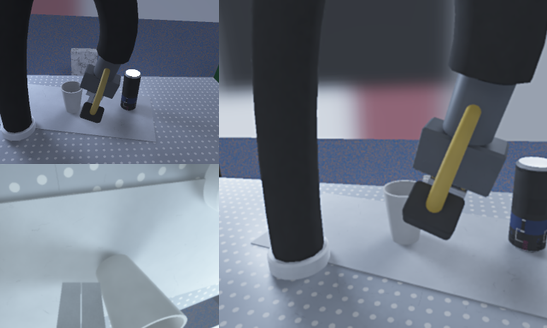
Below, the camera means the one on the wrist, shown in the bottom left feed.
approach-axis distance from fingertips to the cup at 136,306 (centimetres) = 2.6
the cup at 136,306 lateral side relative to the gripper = right
